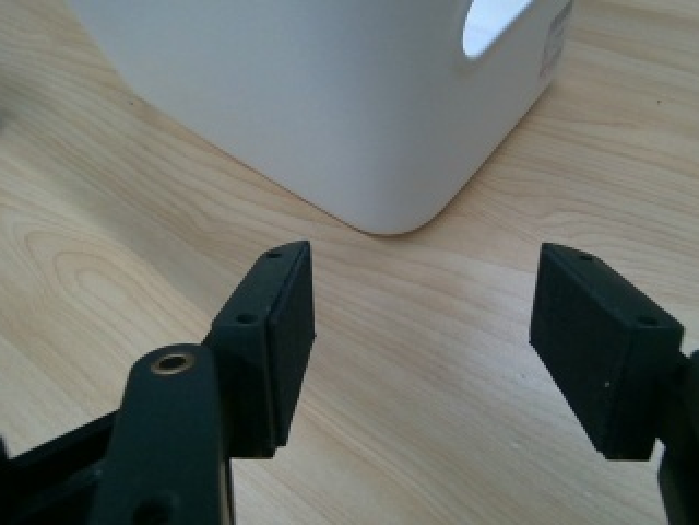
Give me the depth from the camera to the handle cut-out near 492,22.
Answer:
Roughly 17.5 cm
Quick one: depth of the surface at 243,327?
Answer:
Roughly 7.4 cm
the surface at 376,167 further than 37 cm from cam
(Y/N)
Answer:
N
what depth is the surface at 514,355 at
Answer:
Roughly 19.7 cm
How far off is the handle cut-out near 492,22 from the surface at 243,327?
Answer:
Roughly 15.9 cm
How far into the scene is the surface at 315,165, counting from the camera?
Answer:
Roughly 21.1 cm
